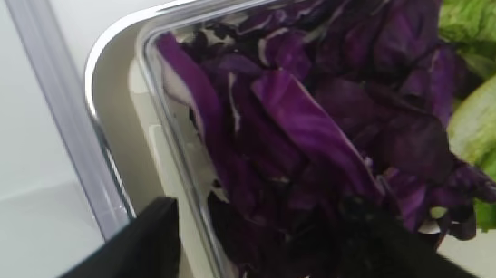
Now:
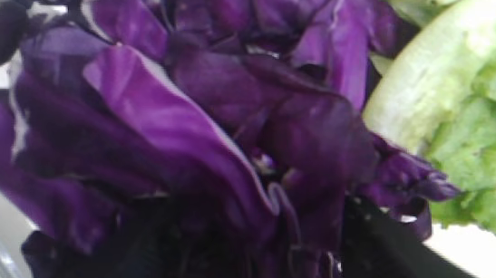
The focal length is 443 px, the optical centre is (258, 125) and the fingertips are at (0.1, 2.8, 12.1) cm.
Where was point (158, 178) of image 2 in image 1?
[283, 168]
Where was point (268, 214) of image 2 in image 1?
[377, 194]
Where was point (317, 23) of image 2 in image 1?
[419, 67]
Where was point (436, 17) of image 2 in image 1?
out of view
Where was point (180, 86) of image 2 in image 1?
[318, 101]
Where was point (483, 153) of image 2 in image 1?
out of view
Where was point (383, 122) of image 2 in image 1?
[452, 143]
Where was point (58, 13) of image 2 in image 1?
[230, 43]
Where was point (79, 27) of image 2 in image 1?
[242, 54]
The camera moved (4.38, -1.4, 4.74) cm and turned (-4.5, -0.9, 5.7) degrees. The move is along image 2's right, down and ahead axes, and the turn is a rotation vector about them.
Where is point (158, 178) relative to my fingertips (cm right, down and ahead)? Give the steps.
Match in image 1: (283, 168)
Lens distortion: small
Corrected for the turn = (283, 168) rotated by (4.5, 0.9, -5.7) degrees = (292, 130)
Disparity in x = 292 - 158 = 134 px
Pixels from centre = 292 - 258 = 34 px
Depth = (focal length * move right - pixels from centre * move ahead) / disparity = (443 * 4.38 - 34 * 4.74) / 134 = (1940.34 - 161.16) / 134 = 1779.18 / 134 = 13.3 cm
Right of the camera = (x - centre x) * depth / focal length = (158 - 258) * 13.3 / 443 = -3.0 cm
Down from the camera = (y - centre y) * depth / focal length = (178 - 125) * 13.3 / 443 = 1.6 cm
From the fingertips = (right, down, depth) - fingertips = (-3.0, 1.6, 13.3) - (0.1, 2.8, 12.1) = (-3.1, -1.2, 1.2) cm
Between the fingers? no
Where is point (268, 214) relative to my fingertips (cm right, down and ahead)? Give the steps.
Match in image 1: (377, 194)
Lens distortion: small
Corrected for the turn = (377, 194) rotated by (4.5, 0.9, -5.7) degrees = (388, 147)
Disparity in x = 388 - 268 = 120 px
Pixels from centre = 388 - 258 = 130 px
Depth = (focal length * move right - pixels from centre * move ahead) / disparity = (443 * 4.38 - 130 * 4.74) / 120 = (1940.34 - 616.2) / 120 = 1324.14 / 120 = 11.0 cm
Right of the camera = (x - centre x) * depth / focal length = (268 - 258) * 11.0 / 443 = 0.2 cm
Down from the camera = (y - centre y) * depth / focal length = (214 - 125) * 11.0 / 443 = 2.2 cm
From the fingertips = (right, down, depth) - fingertips = (0.2, 2.2, 11.0) - (0.1, 2.8, 12.1) = (0.1, -0.6, -1.1) cm
Between the fingers? yes
